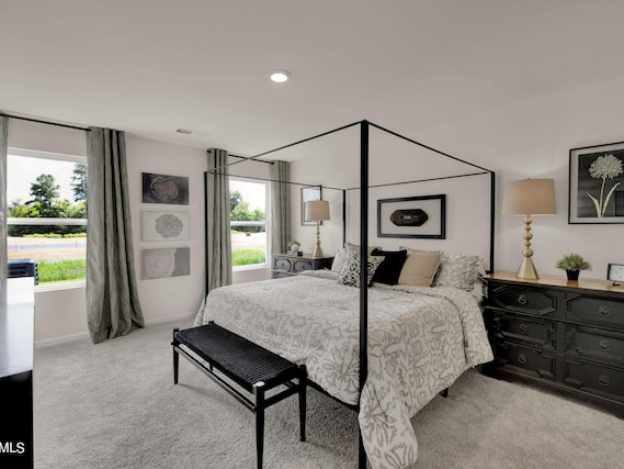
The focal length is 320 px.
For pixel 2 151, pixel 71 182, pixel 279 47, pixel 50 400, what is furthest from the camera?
pixel 71 182

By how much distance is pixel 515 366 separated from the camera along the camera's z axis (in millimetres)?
2648

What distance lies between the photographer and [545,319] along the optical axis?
248 centimetres

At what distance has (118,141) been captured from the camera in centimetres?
390

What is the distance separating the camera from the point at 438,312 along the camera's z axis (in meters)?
2.35

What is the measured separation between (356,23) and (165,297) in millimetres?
4009

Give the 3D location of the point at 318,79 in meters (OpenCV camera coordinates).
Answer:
(0.05, -1.21, 2.52)

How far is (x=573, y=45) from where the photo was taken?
6.67ft

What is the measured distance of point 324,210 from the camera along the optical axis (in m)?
4.70

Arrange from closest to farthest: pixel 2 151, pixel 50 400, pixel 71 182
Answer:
pixel 50 400, pixel 2 151, pixel 71 182

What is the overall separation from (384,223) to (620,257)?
2.27 meters

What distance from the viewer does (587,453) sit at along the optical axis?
1826 millimetres

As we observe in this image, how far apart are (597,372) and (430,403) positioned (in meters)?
1.19

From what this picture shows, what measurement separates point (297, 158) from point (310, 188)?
63cm

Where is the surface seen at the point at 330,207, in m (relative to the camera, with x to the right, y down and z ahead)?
(0.29, -0.42, 4.96)

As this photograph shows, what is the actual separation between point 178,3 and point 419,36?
1370 millimetres

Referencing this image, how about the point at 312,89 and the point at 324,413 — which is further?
the point at 312,89

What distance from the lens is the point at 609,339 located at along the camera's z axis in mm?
2209

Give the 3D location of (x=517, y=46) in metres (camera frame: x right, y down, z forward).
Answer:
(1.31, -1.20, 2.04)

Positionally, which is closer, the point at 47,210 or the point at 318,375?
the point at 318,375

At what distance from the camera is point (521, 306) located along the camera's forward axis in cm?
261

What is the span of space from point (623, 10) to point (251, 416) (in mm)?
3284

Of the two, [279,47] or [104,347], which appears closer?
[279,47]
